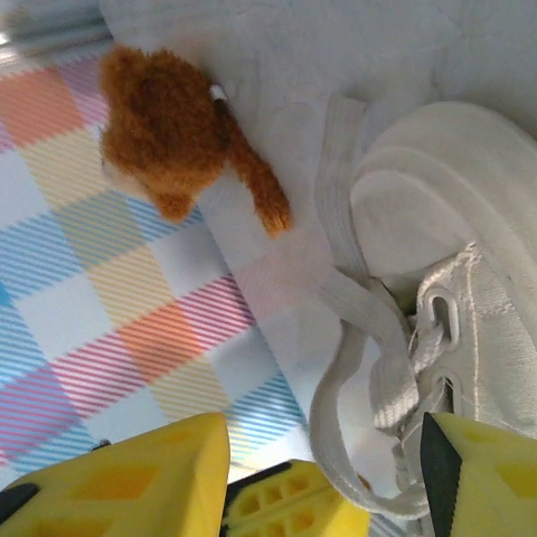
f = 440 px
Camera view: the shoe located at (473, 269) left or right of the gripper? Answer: right
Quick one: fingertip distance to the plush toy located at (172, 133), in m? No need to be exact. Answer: 0.29
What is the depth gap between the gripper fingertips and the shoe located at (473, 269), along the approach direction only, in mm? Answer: 60
